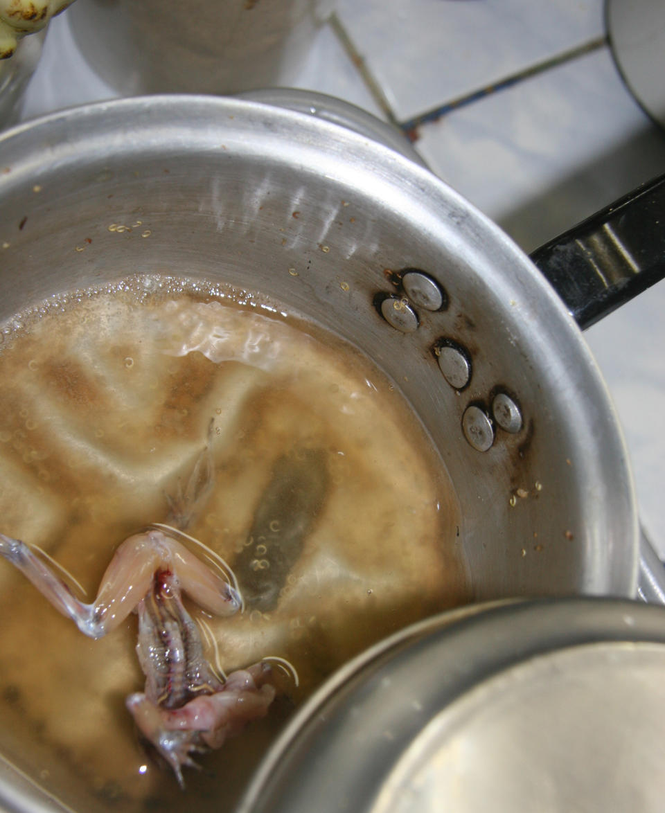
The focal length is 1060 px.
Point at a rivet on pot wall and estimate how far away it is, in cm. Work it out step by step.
Position in the image: (454, 363)
Edges: (442, 339), (464, 387)
Size in the image = √((464 - 442)² + (387 - 339)²) = 53 px
Real size ≈ 1.1 cm
Depth = focal length · real size / size in the image = 1060 · 1.1 / 53 = 22.0 cm
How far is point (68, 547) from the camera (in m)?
0.229
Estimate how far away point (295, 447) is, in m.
0.248
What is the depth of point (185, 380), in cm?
24.8
